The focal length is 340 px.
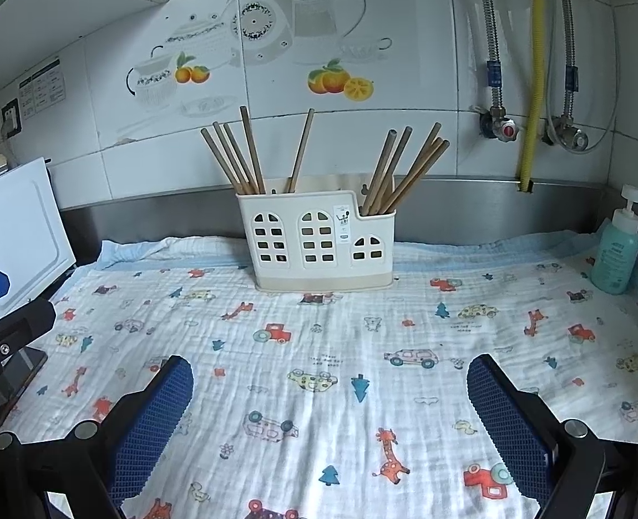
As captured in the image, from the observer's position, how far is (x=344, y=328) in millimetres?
392

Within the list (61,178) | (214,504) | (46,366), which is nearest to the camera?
(214,504)

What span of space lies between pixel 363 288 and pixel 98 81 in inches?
24.40

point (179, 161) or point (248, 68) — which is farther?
point (179, 161)

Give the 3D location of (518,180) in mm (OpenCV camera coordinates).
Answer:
(331, -132, 489)

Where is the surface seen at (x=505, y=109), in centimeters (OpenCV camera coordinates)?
(28.0, -22.8, 42.5)

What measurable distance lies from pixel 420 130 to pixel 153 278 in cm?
50.1

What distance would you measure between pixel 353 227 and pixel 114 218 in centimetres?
50.7

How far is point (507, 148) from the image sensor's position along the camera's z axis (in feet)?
1.591

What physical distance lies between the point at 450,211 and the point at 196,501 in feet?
1.710

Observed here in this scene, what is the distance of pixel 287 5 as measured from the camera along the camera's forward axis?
1.373ft

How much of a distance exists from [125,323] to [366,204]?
0.370 metres

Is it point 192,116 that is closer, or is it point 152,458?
point 152,458

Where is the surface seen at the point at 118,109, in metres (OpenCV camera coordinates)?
(-0.380, -0.284, 0.519)

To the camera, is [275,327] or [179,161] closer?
[275,327]

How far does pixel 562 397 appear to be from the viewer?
0.253 metres

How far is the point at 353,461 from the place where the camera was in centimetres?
24.3

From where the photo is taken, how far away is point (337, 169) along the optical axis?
0.544 meters

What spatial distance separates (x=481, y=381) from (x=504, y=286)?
0.384 meters

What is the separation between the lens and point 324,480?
0.754 feet

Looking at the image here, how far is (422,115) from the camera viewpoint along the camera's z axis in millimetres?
483

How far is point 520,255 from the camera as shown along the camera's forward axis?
49.2 cm

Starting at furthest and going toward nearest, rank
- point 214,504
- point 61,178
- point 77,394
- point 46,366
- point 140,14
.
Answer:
point 61,178
point 140,14
point 46,366
point 77,394
point 214,504
